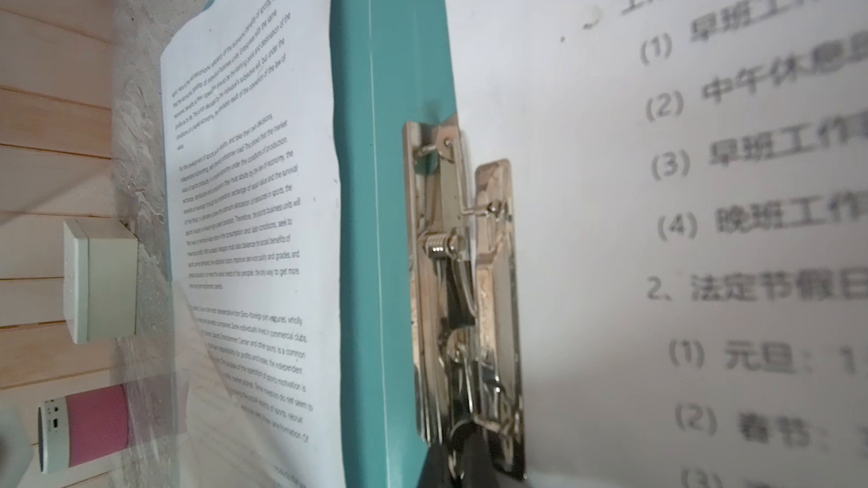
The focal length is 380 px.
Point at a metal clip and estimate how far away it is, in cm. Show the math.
Location: (463, 289)
Edge pixels: (411, 301), (516, 296)
Apparent size = sqrt((516 - 411)^2 + (301 - 296)^2) = 105 px
Physical size ≈ 2.7 cm
Distance from the camera = focal length * physical size / apparent size = 380 * 2.7 / 105 = 9.8 cm
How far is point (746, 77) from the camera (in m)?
0.061
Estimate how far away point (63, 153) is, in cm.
43.6
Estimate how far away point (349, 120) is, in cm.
12.9
